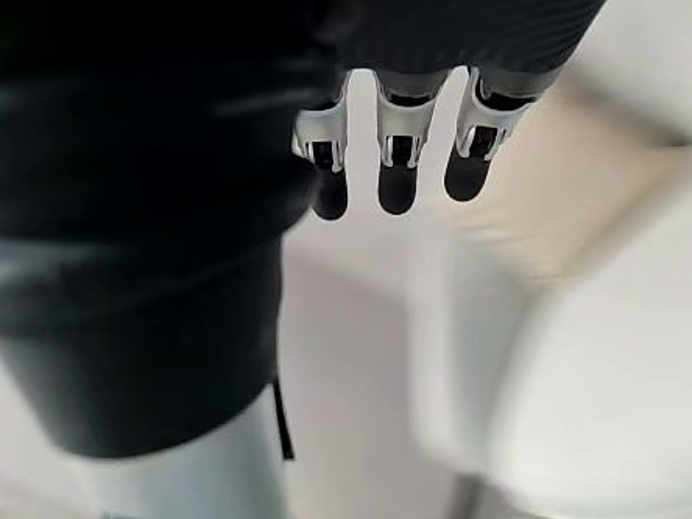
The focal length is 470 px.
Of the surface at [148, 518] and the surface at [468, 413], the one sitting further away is the surface at [468, 413].
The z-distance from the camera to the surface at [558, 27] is 2.5 inches.
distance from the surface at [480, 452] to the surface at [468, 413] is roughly 2.7 inches
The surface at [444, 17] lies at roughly 2.3 inches from the camera.
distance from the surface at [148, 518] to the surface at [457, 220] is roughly 37.3 inches
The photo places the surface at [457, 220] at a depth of 38.1 inches.
